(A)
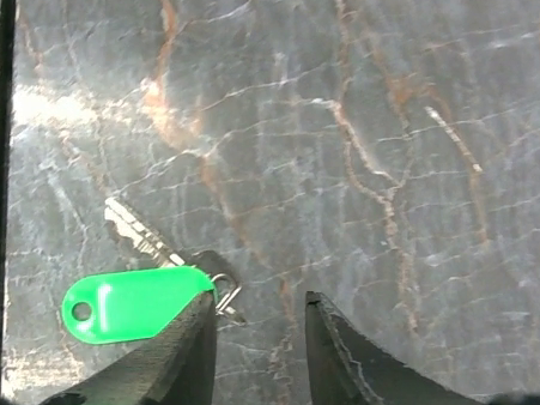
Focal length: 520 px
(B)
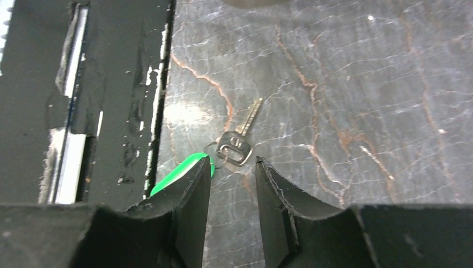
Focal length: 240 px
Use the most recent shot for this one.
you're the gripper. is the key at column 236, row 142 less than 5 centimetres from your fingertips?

yep

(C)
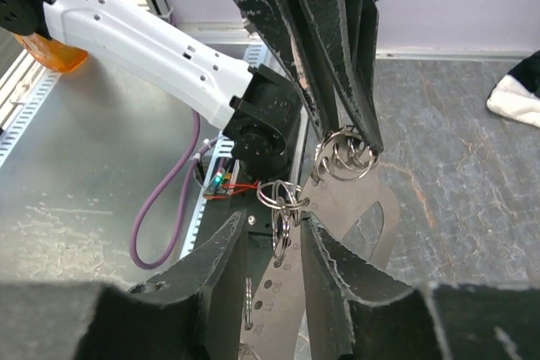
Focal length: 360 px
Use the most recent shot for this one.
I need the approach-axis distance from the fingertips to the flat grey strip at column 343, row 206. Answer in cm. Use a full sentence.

Depth-wise, along the approach, the flat grey strip at column 343, row 206 lies in front of the fingers by 1.6 centimetres.

